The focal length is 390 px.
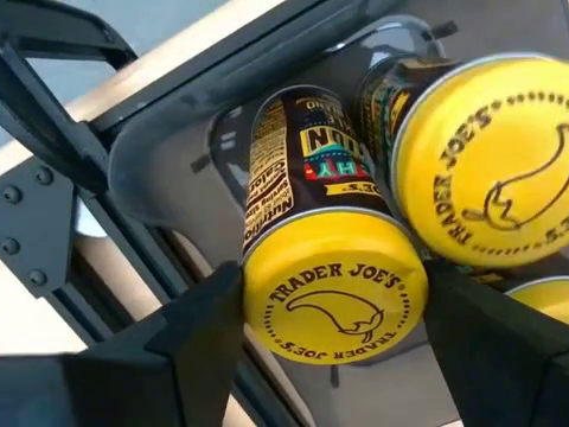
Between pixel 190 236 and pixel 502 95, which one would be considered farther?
pixel 190 236

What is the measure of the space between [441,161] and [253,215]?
0.052 m

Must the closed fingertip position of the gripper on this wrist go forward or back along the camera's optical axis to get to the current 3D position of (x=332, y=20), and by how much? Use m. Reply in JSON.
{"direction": "forward", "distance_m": 0.053}

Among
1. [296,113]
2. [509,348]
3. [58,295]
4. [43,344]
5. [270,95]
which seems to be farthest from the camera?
[43,344]

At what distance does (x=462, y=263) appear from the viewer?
87 mm

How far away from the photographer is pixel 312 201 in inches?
3.71

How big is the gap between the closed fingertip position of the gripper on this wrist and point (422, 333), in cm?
14.9

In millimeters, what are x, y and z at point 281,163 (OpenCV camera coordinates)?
(-1, -15, 118)

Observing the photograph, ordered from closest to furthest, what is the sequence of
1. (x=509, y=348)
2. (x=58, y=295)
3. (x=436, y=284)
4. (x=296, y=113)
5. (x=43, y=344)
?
(x=509, y=348) < (x=436, y=284) < (x=296, y=113) < (x=58, y=295) < (x=43, y=344)

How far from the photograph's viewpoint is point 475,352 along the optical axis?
0.076 metres

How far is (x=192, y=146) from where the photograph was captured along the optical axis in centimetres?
19.1

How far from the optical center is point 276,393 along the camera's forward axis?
24.7cm

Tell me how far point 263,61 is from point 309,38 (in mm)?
22

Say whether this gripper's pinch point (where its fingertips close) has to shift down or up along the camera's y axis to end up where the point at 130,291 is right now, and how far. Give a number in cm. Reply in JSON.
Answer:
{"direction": "down", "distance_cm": 2.5}

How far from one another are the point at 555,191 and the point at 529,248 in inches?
0.54

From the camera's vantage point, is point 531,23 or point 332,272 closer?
point 332,272

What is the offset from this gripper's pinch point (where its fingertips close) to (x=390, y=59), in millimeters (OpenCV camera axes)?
(32, -87, 56)

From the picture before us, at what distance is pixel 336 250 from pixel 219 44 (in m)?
0.125

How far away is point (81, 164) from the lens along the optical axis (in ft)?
0.569

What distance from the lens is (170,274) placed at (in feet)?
0.669

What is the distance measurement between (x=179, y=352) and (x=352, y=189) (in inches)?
2.32

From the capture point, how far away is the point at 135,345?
0.199 feet

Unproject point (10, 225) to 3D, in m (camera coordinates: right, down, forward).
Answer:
(-0.133, 0.006, 0.189)

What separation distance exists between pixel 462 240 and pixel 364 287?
0.94 inches

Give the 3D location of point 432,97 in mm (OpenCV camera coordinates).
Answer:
(30, -23, 76)

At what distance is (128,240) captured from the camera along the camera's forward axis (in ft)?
0.638

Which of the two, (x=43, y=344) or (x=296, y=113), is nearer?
(x=296, y=113)
